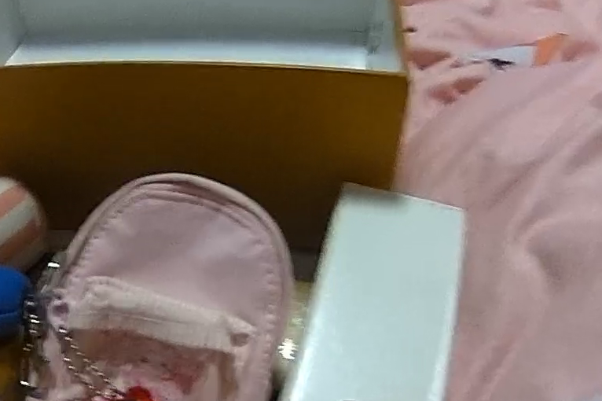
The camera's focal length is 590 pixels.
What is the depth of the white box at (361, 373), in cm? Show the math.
True size: about 5.7 cm
Opposite edges: (299, 355), (443, 397)
Apparent size = sqrt((443 - 299)^2 + (397 - 355)^2) = 150 px
Distance = focal length * true size / apparent size = 590 * 5.7 / 150 = 22.4 cm
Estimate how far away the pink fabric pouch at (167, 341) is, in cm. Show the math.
True size: about 8.3 cm
Opposite edges: (46, 318), (272, 362)
Apparent size = sqrt((272 - 46)^2 + (362 - 318)^2) = 230 px
Distance = focal length * true size / apparent size = 590 * 8.3 / 230 = 21.3 cm
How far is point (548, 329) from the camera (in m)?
0.192
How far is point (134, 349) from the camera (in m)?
0.206
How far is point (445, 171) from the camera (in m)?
0.283
